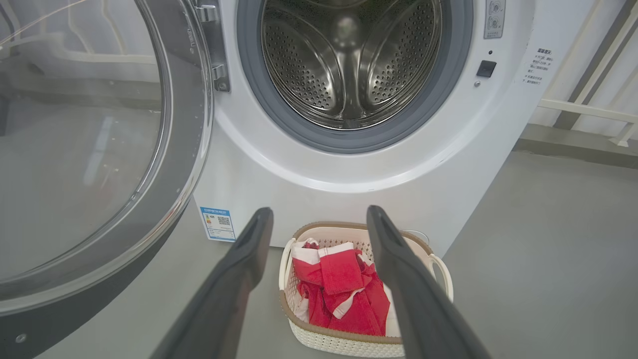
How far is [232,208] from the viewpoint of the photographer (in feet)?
1.822

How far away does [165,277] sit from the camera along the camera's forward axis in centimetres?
52.8

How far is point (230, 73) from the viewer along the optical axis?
1.323ft

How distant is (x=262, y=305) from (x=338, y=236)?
22.1cm

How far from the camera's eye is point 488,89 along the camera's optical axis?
0.376 metres

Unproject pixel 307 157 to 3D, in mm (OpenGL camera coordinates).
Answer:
(-23, 68, -505)

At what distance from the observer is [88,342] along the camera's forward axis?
1.343 ft

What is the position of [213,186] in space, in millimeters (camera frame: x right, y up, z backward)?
(-229, 7, -518)

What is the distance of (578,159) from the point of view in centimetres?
120.4

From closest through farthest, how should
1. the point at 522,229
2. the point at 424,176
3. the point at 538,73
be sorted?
the point at 538,73 → the point at 424,176 → the point at 522,229

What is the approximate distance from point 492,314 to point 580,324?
0.849 feet

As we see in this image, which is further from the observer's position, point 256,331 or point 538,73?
point 256,331

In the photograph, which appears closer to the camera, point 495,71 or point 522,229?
point 495,71

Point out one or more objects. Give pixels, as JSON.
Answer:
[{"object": "drum", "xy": [349, 60]}]

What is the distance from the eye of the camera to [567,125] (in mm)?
1187

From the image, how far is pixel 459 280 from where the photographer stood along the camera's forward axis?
629 millimetres

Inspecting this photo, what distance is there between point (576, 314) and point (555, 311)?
6.6 centimetres

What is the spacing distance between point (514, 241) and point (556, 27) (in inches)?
27.63
